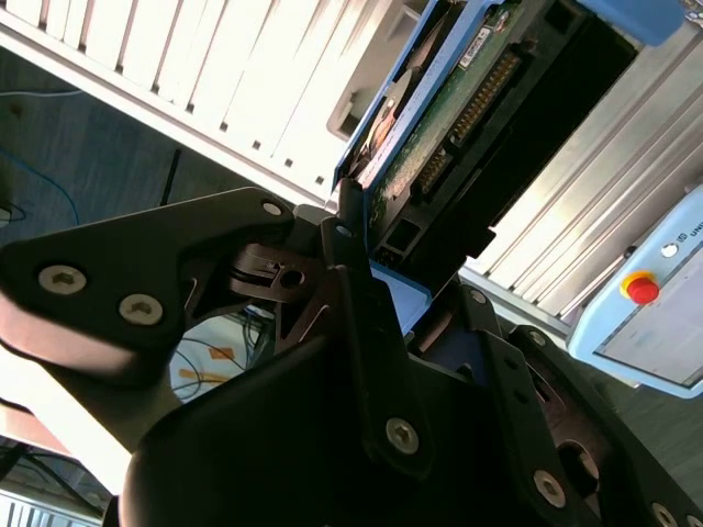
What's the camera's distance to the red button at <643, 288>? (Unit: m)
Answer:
0.473 m
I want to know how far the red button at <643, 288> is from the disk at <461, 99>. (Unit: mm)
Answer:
467 mm
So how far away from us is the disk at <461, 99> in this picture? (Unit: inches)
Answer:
4.6 in
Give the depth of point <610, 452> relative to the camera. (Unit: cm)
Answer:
9.5 cm
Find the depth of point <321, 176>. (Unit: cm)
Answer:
49.8 cm
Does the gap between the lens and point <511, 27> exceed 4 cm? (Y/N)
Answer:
Y
